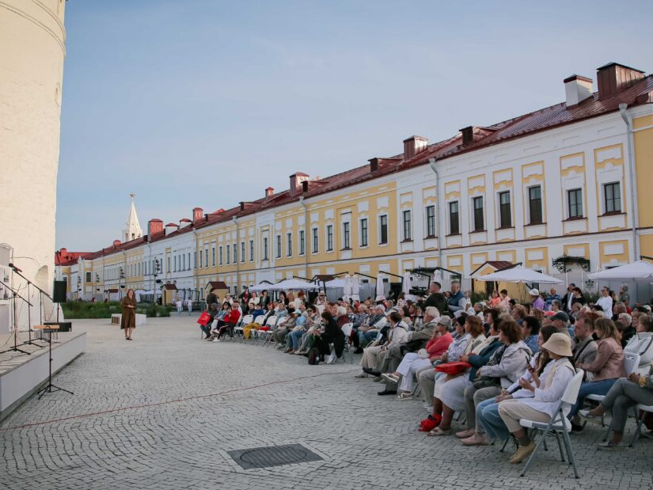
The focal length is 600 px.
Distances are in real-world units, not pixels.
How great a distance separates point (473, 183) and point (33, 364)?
80.6 feet

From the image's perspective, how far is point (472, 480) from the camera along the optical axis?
18.3 ft

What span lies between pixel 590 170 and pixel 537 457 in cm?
2141

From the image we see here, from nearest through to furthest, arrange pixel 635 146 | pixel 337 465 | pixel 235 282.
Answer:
pixel 337 465, pixel 635 146, pixel 235 282

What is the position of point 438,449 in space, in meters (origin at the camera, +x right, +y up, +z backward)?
(1.28, -2.33, -6.71)

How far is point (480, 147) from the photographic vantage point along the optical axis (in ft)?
98.7

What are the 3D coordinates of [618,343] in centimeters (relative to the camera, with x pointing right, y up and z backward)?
(353, -118, -700)

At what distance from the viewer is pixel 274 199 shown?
5571 centimetres

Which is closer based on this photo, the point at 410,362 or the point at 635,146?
the point at 410,362

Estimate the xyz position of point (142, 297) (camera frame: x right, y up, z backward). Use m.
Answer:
(-24.08, -6.89, -79.84)

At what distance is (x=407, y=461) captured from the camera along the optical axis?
6246 millimetres

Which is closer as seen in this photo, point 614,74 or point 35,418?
point 35,418

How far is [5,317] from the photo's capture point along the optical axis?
763 inches

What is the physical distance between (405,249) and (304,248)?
11938mm

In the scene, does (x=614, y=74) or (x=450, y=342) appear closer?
(x=450, y=342)

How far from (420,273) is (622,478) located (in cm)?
2359

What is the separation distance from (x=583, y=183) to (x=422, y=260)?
36.6 feet

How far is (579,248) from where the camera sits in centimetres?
2514

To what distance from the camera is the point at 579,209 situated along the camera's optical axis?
83.7 ft

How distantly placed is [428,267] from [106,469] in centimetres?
2795

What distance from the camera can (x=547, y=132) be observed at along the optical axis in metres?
26.7

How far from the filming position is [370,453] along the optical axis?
654 cm

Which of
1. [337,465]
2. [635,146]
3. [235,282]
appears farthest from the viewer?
[235,282]
